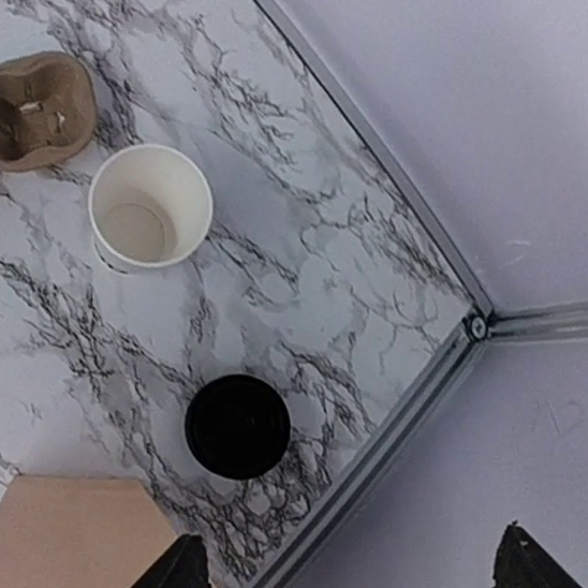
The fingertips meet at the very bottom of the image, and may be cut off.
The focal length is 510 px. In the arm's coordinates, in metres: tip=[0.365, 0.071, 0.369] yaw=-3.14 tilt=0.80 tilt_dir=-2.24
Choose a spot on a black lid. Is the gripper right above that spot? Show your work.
Black lid: at (236, 425)
Going straight down, the gripper lands at: (119, 421)
Error right in the picture ≈ 0.097 m
Error up in the picture ≈ -0.002 m
Picture right, in the arm's axes = (cos(yaw), sin(yaw)) = (cos(-3.14), sin(-3.14)) = (-1.000, -0.002)
Picture up, in the arm's axes = (-sin(yaw), cos(yaw)) = (0.002, -1.000)
Move = error right × picture right + error up × picture up = 0.097 × (-1.000, -0.002) + (-0.002) × (0.002, -1.000) = (-0.097, 0.002) m
Goal = tip + move = (0.365, 0.071) + (-0.097, 0.002) = (0.268, 0.073) m
Length of the move = √((-0.097)² + 0.002²) = 0.097 m
Lined up (within 0.02 m)? 0.097 ≥ 0.02, so no
